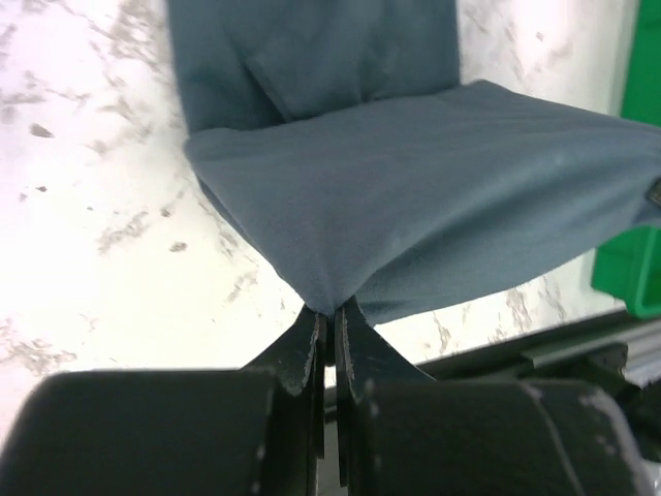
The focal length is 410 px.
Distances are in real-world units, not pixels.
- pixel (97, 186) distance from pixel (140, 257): 53 mm
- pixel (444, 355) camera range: 411 mm
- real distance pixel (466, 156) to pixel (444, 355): 283 mm
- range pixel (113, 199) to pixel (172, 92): 80 mm
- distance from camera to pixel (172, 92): 262 mm
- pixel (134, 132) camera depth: 258 mm
